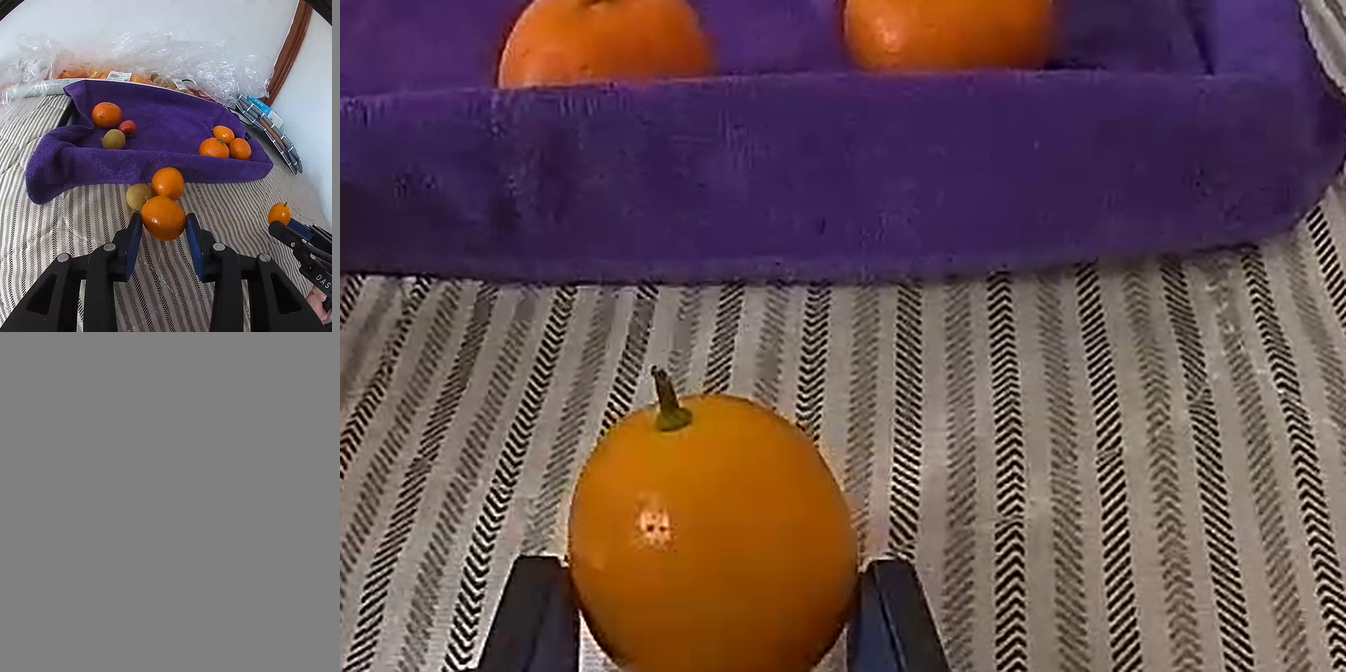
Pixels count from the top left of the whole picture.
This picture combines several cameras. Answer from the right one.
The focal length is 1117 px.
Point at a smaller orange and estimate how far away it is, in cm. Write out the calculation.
Pixel: (711, 548)
Opposite edges: (571, 503), (854, 598)
Apparent span = √((854 - 571)² + (598 - 503)²) = 299 px
Real span ≈ 3.1 cm
Depth = focal length · real span / apparent span = 1117 · 3.1 / 299 = 11.6 cm
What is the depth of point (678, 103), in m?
0.183
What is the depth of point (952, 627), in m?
0.145
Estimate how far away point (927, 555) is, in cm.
15.3
